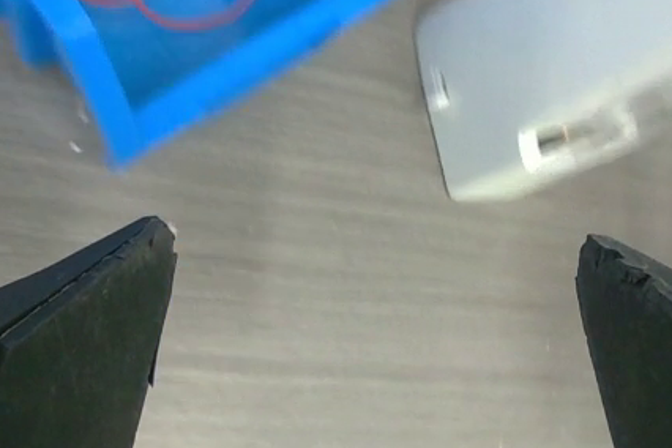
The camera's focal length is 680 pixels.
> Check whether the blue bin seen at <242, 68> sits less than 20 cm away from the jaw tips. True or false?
true
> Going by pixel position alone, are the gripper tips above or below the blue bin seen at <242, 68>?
below
